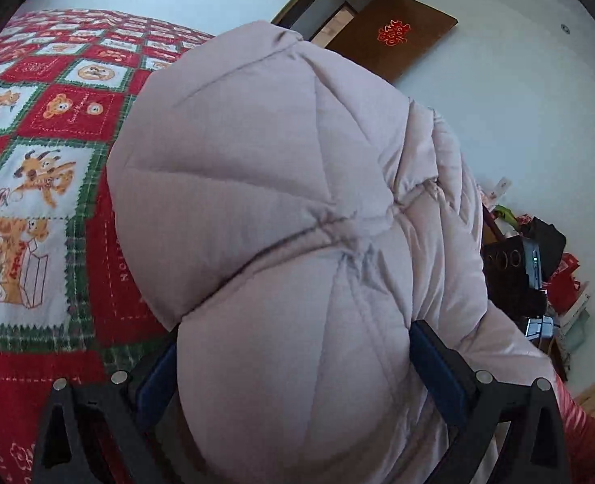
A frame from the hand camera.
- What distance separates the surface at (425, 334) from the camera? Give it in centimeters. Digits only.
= 8.9
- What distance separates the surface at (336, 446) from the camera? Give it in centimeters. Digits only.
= 6.8
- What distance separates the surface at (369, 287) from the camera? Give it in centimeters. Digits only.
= 9.1
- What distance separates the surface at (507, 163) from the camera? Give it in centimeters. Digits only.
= 120.3
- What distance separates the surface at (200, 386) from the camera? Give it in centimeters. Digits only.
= 6.7
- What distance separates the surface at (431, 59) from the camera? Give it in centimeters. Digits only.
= 149.9
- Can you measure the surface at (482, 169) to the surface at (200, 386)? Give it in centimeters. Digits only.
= 192.8
